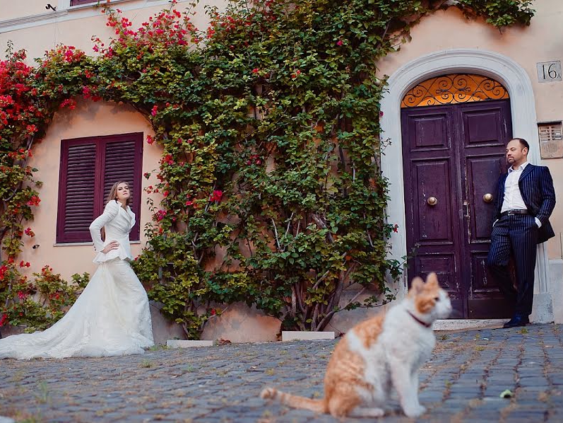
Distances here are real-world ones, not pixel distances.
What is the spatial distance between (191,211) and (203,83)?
5.91ft

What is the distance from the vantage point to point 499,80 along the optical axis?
7818mm

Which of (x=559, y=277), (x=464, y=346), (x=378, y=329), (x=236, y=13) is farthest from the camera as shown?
(x=236, y=13)

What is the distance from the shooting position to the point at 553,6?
25.4 feet

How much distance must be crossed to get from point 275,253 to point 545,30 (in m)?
4.51

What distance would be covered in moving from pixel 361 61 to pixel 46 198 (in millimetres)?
5137

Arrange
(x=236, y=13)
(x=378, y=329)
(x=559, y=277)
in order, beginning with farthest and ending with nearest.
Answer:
(x=236, y=13), (x=559, y=277), (x=378, y=329)

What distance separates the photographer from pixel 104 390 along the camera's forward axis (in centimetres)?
410

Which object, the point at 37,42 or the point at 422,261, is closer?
the point at 422,261

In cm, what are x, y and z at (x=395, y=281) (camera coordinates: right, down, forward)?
(146, 89, 766)

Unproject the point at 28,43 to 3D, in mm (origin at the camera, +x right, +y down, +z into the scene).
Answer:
(-4075, -2703, 9691)

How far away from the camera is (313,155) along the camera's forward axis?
775 centimetres

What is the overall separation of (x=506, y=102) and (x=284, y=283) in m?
3.73

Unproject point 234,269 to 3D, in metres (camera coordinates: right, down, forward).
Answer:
(-0.64, 0.79, 8.14)

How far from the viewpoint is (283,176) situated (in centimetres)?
784

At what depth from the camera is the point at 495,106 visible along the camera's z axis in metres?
7.82

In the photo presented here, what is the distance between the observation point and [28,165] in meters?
9.30

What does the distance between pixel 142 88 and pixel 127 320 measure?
3362mm

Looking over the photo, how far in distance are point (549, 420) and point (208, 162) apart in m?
6.09

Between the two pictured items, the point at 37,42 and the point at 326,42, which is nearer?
the point at 326,42

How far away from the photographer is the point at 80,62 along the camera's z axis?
9.02 m

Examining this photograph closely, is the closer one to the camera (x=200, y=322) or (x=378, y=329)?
(x=378, y=329)

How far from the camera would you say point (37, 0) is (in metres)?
9.81
